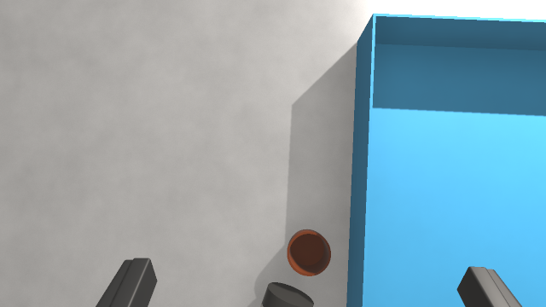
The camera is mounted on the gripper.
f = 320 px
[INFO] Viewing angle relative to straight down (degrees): 4
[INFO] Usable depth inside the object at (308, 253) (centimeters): 2.0
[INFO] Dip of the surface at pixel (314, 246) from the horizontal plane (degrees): 0
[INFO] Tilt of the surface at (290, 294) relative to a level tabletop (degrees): 90
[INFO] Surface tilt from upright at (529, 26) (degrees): 0
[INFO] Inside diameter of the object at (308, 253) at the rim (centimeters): 3.4
